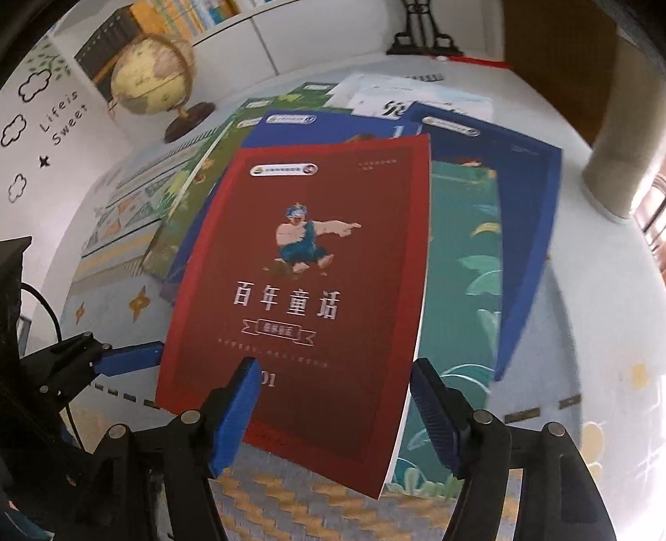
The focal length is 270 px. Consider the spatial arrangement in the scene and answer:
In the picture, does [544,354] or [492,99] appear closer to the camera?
[544,354]

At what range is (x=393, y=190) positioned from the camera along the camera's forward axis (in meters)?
0.164

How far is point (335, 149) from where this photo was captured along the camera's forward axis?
0.196 m

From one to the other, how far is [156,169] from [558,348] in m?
0.620

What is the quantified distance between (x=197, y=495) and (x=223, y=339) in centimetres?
12.1

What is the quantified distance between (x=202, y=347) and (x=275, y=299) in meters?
0.059

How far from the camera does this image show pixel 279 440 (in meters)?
0.121

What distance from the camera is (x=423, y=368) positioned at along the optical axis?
0.328 ft

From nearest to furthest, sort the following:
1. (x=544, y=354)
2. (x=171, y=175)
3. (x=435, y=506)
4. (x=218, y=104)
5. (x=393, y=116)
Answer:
(x=435, y=506) < (x=544, y=354) < (x=393, y=116) < (x=171, y=175) < (x=218, y=104)

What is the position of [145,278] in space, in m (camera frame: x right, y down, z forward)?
(-0.216, 0.005, 0.258)

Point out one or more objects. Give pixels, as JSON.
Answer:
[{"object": "black stand", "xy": [421, 25]}, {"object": "bookshelf", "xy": [188, 7]}, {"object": "counter", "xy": [592, 332]}, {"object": "globe", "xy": [153, 75]}]

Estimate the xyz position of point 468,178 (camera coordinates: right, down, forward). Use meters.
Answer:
(0.099, -0.069, 0.173)

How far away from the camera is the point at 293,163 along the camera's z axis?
0.657 ft

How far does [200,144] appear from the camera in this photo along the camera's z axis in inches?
15.52

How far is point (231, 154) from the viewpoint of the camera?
0.266 meters

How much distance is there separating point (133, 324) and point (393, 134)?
320 mm

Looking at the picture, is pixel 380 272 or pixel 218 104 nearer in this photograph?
pixel 380 272

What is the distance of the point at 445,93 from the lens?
0.258 meters
